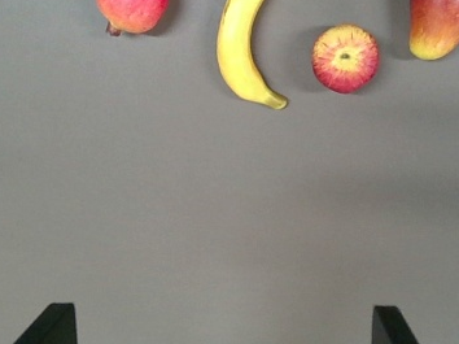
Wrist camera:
If you read the photo like a line of English text, does the apple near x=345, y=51 come after or before the middle?
Answer: After
Should someone behind the camera, looking the same way, grab the apple with their left or right hand if they want to reach across their body?
Answer: Left
